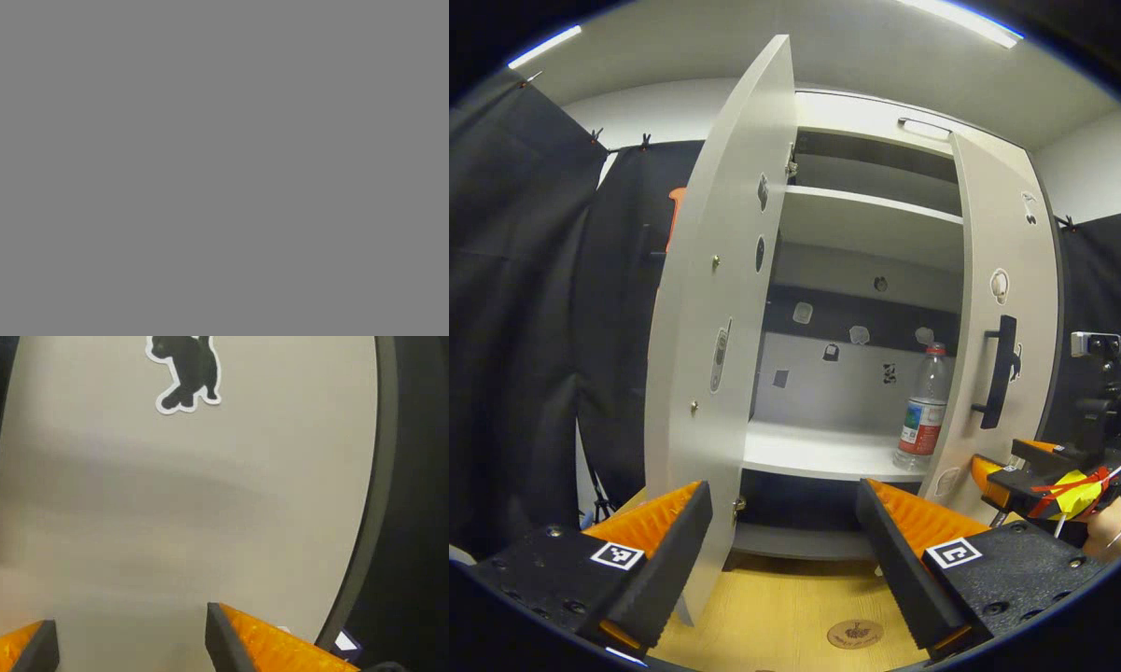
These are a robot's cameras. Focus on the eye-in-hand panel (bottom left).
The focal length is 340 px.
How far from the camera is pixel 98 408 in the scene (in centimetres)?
12.4

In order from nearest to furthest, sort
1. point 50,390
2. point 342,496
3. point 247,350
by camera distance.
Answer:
point 50,390 < point 247,350 < point 342,496

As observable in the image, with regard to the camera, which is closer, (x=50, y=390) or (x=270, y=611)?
(x=50, y=390)

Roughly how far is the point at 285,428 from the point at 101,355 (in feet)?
0.31

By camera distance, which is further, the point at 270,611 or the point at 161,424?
the point at 270,611

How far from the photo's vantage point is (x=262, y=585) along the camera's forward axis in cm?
17.6

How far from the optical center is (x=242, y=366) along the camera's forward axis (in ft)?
0.47

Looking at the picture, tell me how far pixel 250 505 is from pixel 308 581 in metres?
0.07

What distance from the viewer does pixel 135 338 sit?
0.12 meters

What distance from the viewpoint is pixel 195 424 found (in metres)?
0.14

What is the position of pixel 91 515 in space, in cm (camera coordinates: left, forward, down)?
(5.7, 13.4, 0.6)

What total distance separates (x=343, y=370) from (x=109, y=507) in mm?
150

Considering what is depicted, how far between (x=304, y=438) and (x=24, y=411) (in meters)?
0.13

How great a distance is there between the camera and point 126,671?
0.536 ft

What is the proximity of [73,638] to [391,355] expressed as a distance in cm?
26.2

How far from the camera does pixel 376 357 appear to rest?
176 mm

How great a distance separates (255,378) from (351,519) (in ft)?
0.35

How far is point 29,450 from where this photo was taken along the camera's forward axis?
0.384ft

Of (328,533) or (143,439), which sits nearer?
(143,439)

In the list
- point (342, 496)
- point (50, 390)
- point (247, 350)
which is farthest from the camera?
point (342, 496)

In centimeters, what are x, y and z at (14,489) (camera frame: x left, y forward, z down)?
(8.7, 11.8, -0.6)

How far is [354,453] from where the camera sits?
0.18m

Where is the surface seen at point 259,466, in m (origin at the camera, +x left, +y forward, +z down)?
(-0.017, 0.158, -0.019)
